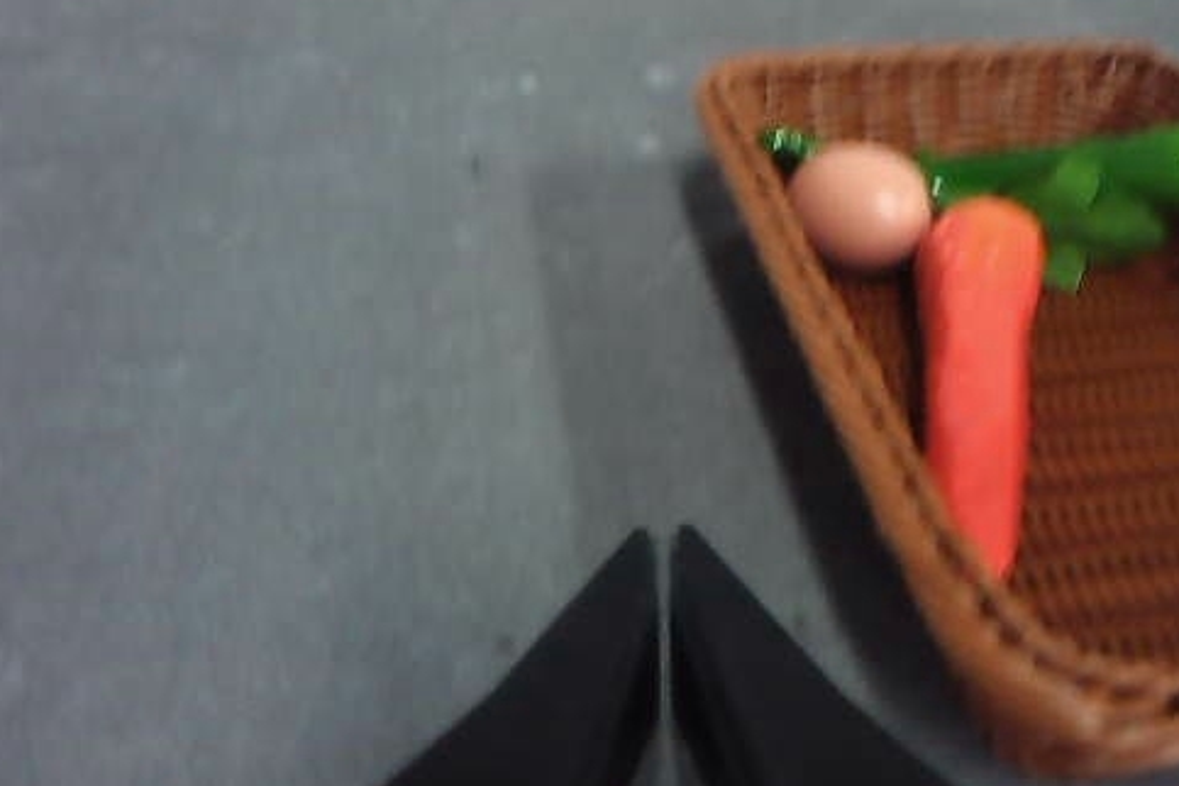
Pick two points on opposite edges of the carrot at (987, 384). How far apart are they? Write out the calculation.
True size ≈ 2.8 cm
Edge pixels: (925, 379), (1027, 388)
Size in pixels = sqrt((1027 - 925)^2 + (388 - 379)^2) = 102 px
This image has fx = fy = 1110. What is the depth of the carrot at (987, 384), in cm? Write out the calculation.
Distance = focal length * true size / size in pixels = 1110 * 2.8 / 102 = 30.5 cm
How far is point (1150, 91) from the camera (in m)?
0.431
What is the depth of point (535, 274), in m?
0.403
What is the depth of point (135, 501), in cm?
30.7
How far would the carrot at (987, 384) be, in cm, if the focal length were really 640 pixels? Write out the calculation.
Distance = focal length * true size / size in pixels = 640 * 2.8 / 102 = 17.6 cm
